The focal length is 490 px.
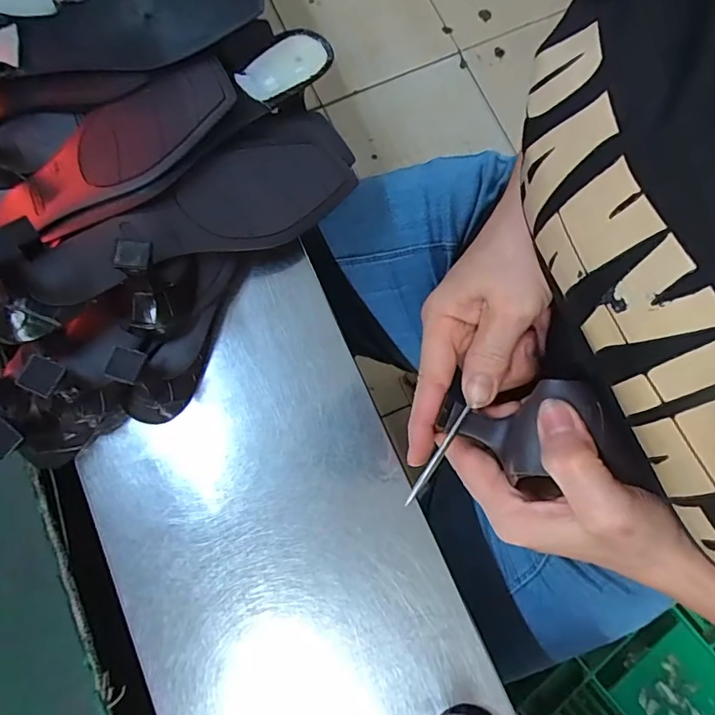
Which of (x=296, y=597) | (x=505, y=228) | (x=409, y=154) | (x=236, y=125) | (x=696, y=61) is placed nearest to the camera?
(x=696, y=61)

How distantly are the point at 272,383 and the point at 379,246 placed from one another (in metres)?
0.15

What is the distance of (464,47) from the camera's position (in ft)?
4.42

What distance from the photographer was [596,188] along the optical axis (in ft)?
0.57

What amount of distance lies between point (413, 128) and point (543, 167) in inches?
48.86

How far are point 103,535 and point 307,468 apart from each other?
14.0 cm

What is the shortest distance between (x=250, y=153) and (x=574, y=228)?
244 mm

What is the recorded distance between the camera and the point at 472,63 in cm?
135.4

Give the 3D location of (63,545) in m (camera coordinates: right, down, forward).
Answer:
(-0.203, 0.130, 0.340)

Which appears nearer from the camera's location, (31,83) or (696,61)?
(696,61)

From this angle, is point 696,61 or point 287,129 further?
point 287,129

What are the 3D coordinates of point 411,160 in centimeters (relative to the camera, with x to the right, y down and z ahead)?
(14.5, -53.0, 133.0)

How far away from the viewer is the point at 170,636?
0.31 m

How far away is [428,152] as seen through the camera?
132.9cm

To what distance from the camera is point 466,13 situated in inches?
53.29

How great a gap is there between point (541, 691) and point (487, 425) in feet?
1.26

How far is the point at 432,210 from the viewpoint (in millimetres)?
410

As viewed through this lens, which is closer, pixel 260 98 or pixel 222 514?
pixel 222 514

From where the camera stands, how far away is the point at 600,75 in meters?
0.18

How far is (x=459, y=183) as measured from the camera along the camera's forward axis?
41.9 cm

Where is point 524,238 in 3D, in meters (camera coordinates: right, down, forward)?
(0.086, -0.061, 0.253)

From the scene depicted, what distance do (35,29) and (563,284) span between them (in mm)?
411

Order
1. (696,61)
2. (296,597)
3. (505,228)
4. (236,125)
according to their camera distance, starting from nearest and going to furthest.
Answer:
1. (696,61)
2. (505,228)
3. (296,597)
4. (236,125)
